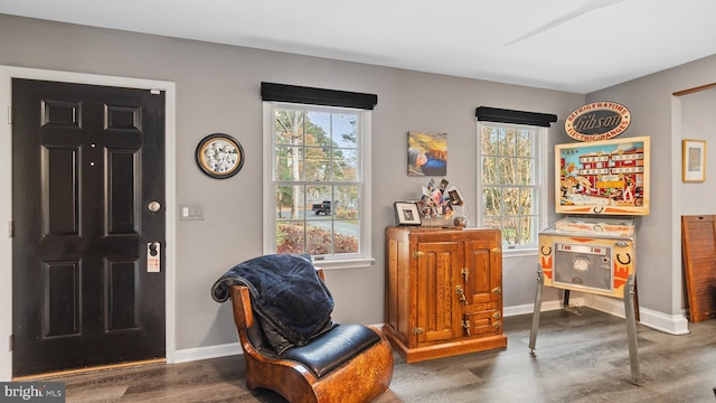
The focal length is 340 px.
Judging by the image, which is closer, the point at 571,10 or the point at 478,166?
the point at 571,10

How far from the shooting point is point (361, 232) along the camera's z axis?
3.31m

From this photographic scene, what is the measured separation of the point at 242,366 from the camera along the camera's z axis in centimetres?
271

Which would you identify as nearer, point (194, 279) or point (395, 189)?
point (194, 279)

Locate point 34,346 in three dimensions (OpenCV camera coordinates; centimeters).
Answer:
(-233, 104, 248)

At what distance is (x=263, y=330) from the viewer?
237 cm

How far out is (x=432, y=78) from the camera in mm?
3525

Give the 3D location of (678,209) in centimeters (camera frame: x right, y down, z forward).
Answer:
(318, 8, 341)

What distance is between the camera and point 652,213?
3.54 meters

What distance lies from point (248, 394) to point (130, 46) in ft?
8.94

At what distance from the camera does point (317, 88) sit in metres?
3.06

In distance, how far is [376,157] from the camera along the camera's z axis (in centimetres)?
331

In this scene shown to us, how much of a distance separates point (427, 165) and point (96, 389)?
10.5 ft

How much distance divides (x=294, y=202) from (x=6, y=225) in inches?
80.0

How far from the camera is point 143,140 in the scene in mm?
2703

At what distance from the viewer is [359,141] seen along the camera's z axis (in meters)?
3.31

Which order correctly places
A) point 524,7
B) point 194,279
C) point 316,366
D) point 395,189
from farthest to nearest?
point 395,189 > point 194,279 > point 524,7 > point 316,366

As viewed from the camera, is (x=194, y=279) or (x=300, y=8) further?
(x=194, y=279)

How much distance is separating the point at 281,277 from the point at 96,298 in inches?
56.7

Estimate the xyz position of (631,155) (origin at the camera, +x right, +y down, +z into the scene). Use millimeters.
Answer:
(2703, -459, 3400)

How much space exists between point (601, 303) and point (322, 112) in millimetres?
3828

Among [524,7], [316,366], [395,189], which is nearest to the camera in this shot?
[316,366]

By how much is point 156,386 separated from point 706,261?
5280 millimetres
